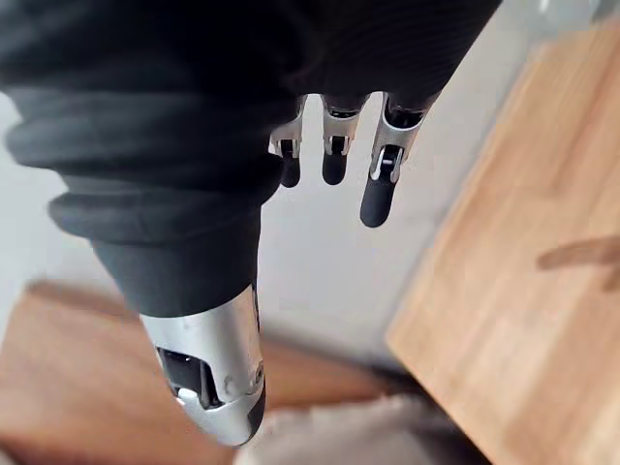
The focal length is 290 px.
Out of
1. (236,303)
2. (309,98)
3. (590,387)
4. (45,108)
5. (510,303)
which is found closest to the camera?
(45,108)

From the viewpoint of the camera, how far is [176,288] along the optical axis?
0.058 metres

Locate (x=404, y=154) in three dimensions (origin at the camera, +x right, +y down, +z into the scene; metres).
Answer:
(0.049, -0.044, 0.142)

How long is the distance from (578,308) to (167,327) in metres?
0.321

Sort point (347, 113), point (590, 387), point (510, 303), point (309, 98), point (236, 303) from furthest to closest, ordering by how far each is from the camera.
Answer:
point (309, 98), point (510, 303), point (590, 387), point (347, 113), point (236, 303)

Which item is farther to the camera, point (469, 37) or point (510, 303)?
point (510, 303)

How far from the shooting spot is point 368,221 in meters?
0.171

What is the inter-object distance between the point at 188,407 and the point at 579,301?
0.315 meters

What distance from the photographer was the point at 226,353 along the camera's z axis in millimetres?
69

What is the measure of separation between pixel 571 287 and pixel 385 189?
0.749ft

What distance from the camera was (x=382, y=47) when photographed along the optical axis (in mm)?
61

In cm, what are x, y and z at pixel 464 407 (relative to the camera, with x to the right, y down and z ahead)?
(16.9, 17.1, 30.5)

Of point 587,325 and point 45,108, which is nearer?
point 45,108

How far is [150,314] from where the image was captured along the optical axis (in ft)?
0.201

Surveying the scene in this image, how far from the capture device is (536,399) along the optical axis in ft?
0.815

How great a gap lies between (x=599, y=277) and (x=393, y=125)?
24.7 cm

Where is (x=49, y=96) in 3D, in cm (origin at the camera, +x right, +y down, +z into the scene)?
(-3.6, -2.1, 4.1)

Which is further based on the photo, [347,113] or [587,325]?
[587,325]

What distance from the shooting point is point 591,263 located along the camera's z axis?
0.248 meters

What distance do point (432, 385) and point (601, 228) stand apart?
0.761 feet

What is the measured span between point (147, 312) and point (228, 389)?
2.9 centimetres

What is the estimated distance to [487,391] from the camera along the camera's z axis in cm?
28.8

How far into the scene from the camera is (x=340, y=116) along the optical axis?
15.1cm
